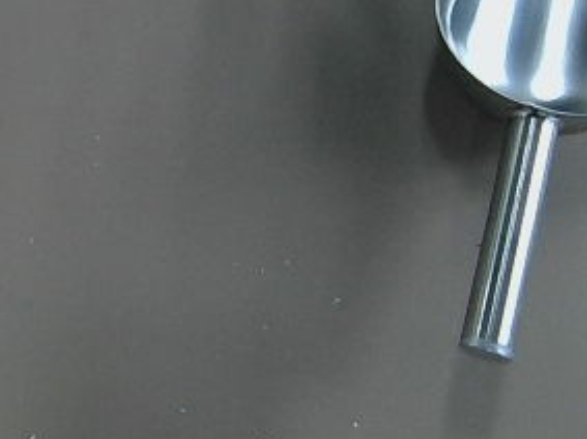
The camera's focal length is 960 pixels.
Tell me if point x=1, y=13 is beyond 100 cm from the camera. Nope.
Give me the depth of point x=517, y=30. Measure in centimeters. About 40.6 cm.
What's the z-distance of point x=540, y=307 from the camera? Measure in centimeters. I'd say 41.5 cm.
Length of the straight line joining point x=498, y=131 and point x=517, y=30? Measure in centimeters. roughly 4.6 cm
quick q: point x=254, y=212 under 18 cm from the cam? Nope.
